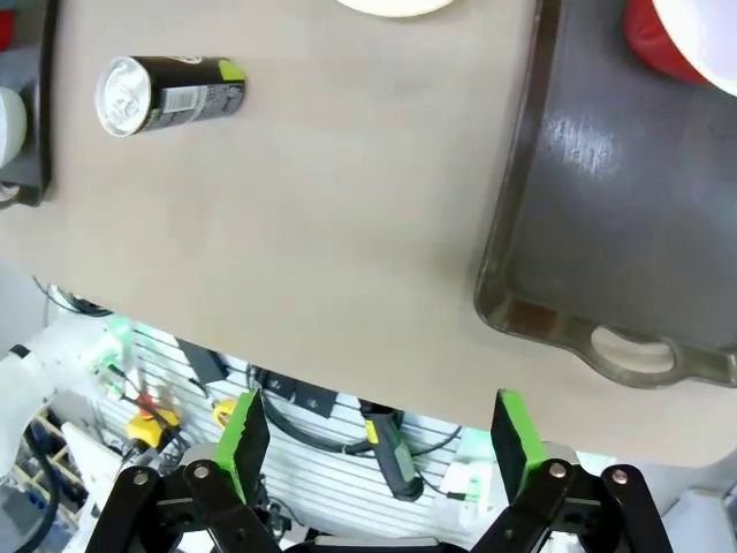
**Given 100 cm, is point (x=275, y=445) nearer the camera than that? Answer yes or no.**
yes

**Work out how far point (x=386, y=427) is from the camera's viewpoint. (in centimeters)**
54.1 cm

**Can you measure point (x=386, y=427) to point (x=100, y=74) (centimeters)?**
55.0 cm

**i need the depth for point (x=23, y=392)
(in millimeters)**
497 mm

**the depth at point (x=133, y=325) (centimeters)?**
66.9 cm

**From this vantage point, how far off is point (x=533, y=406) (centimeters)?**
35.1 cm

